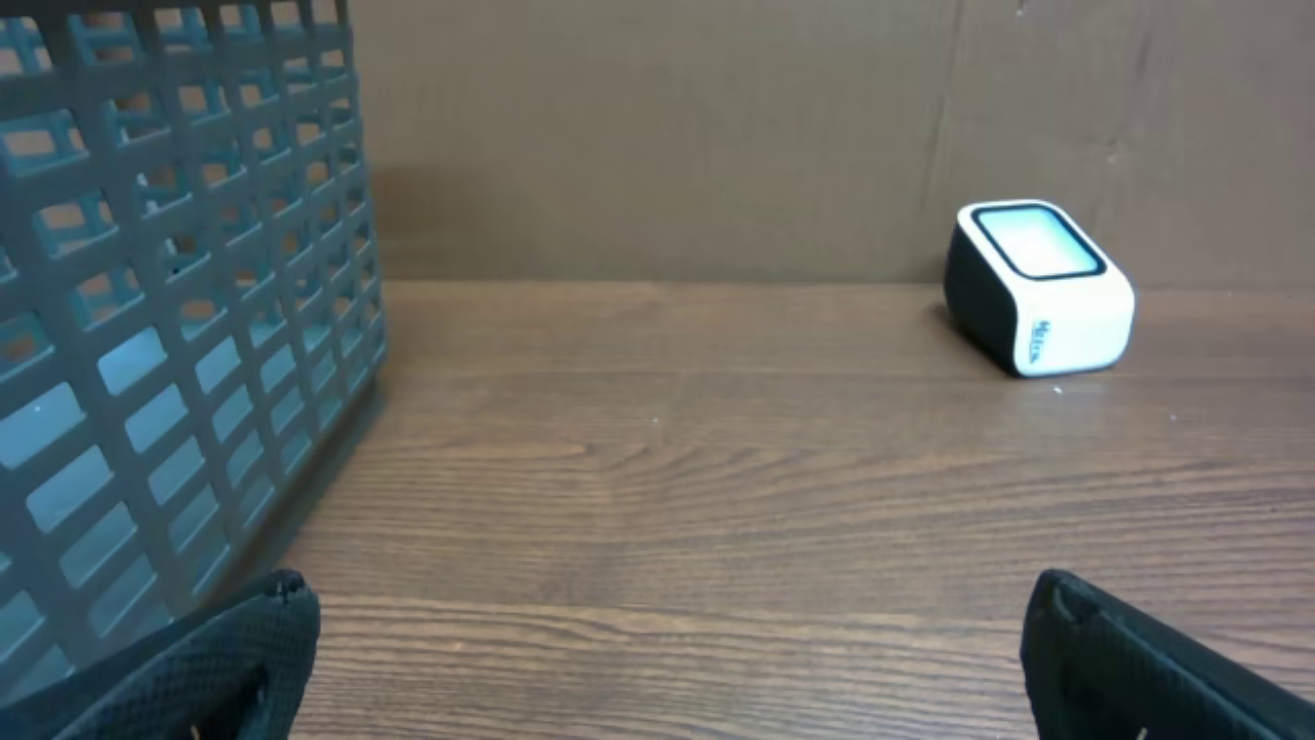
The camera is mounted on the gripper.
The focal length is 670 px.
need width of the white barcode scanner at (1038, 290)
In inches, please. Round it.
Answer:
approx. 4 inches
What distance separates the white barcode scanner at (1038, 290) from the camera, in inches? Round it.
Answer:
approx. 17 inches
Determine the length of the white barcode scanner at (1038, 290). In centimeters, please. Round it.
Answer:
approx. 15 centimeters
